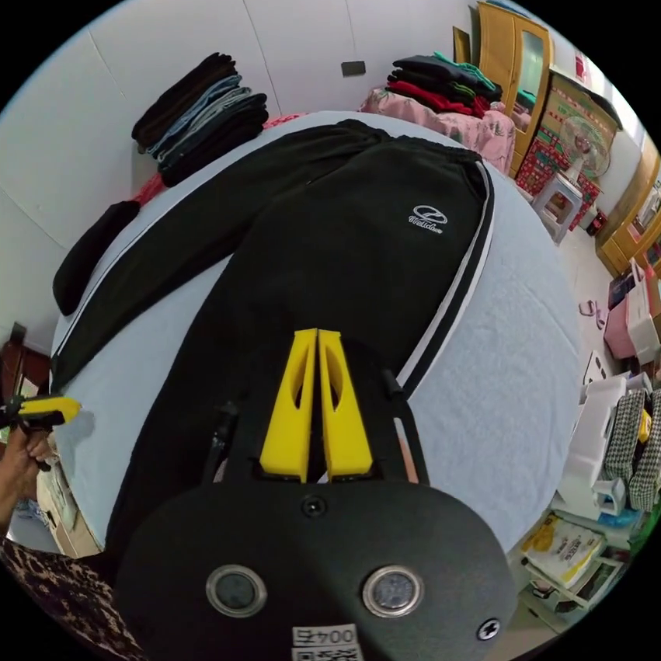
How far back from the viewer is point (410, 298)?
8.34 inches

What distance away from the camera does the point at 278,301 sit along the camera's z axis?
226 millimetres

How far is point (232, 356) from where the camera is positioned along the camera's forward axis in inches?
8.35

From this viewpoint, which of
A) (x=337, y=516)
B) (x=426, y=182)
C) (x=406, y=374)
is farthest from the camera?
(x=426, y=182)

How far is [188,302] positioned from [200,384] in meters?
0.121

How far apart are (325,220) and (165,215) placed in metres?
0.369

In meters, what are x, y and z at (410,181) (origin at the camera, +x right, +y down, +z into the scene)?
(0.119, -0.219, 0.264)

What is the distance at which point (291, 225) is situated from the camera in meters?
0.253

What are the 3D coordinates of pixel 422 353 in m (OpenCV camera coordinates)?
(0.083, 0.020, 0.186)

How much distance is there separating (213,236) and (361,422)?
1.082ft

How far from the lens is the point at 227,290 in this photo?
238 mm

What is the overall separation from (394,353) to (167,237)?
1.372 feet

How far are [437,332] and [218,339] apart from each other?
0.227 metres

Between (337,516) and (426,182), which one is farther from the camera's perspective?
(426,182)

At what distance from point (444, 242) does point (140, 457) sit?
46.9 cm

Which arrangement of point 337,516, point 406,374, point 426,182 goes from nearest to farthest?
point 337,516, point 406,374, point 426,182

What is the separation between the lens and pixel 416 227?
239 mm

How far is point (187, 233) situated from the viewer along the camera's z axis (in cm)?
29.6

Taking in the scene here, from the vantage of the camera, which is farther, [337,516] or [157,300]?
[157,300]

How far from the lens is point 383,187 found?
0.265 metres

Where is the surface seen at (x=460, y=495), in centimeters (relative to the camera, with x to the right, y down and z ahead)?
(12.7, 15.4, 14.7)

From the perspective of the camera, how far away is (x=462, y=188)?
253mm

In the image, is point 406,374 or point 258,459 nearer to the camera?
point 258,459
